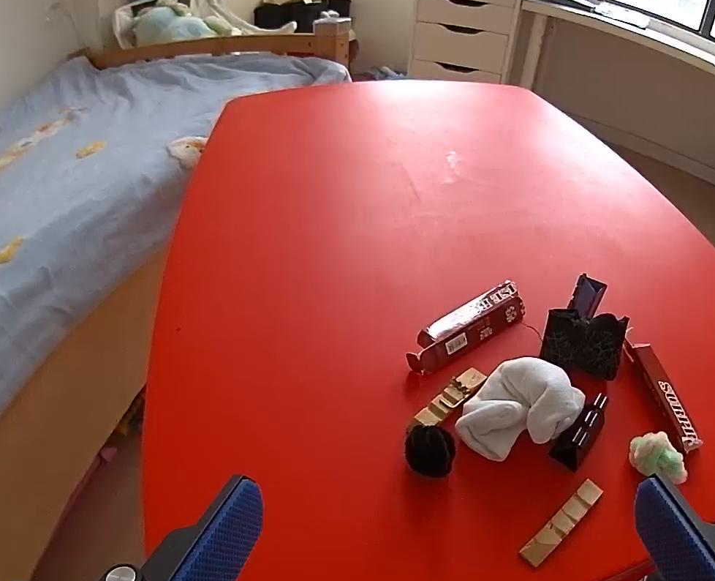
- How much farther off is the surface at [237, 130] than the surface at [256, 572]? Report lengths in metres.
- 0.39 meters
- Give me the depth of the surface at [394, 94]. Report lengths in metres.
- 0.65 meters
- The surface at [515, 242] is how far from the camera? Report lengths in metres.
- 0.36 meters
- Let me know whether the surface at [333, 372] is farther from the camera than 0.5 meters. Write 1 for yes and 0 for no.
- 0
- Need depth of the surface at [568, 104] from the camera. Report lengths in metres.
- 1.78 meters
- need distance the surface at [256, 572] to the surface at [515, 242]
Report lengths in metres.
- 0.31 meters
